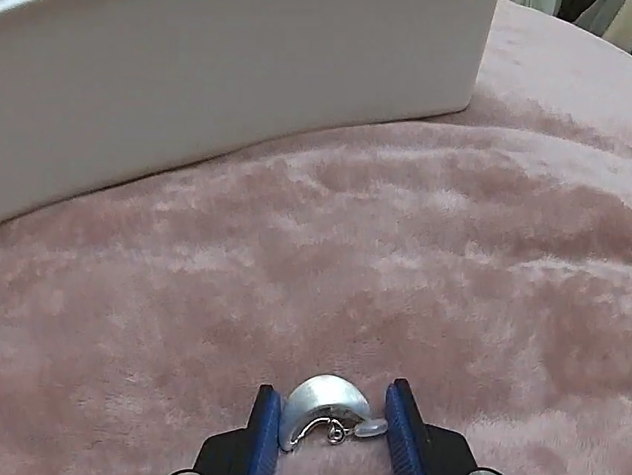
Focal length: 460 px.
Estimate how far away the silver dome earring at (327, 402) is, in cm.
12.3
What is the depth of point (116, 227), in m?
0.169
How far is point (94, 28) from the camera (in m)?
0.130
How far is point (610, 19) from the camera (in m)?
1.207
